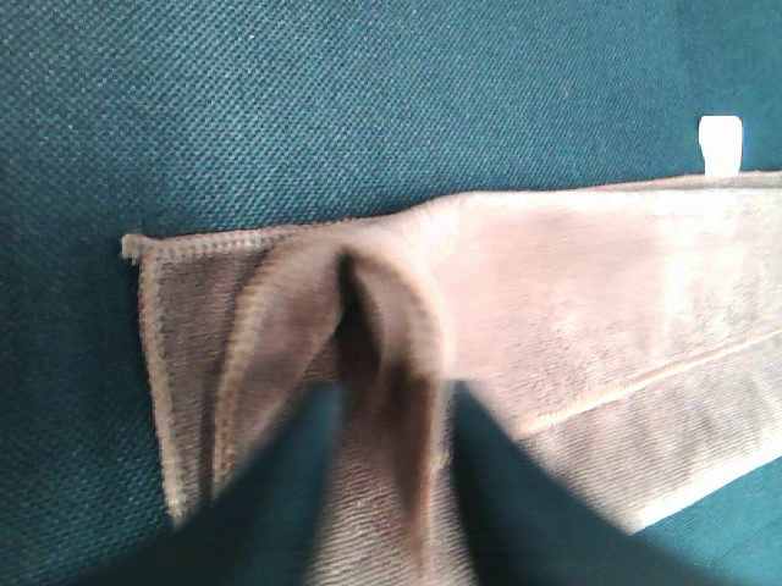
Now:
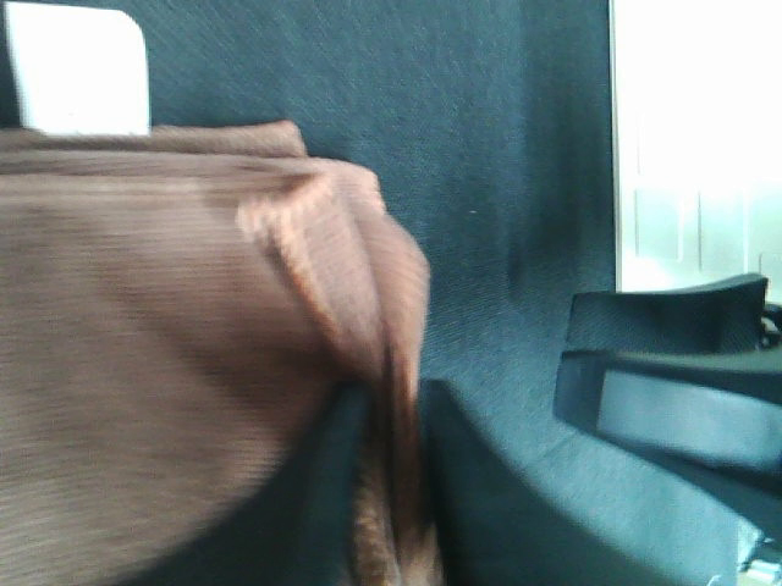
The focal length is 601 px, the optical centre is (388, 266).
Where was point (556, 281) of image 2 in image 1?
out of view
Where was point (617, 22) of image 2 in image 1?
out of view
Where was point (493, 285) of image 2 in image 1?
out of view
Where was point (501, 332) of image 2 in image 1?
out of view
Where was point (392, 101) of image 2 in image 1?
out of view
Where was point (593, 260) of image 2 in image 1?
out of view
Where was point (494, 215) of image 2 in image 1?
out of view
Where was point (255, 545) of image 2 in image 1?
on the gripper
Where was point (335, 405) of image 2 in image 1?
on the gripper
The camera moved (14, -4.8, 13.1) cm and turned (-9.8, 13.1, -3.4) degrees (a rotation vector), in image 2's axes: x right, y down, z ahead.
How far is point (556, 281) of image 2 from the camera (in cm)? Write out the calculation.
Same point in image 1: out of view, so can't triangulate
Depth by eye: about 31.8 cm
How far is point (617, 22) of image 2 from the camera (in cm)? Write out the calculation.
Same point in image 1: out of view, so can't triangulate
Depth by eye: about 33.1 cm
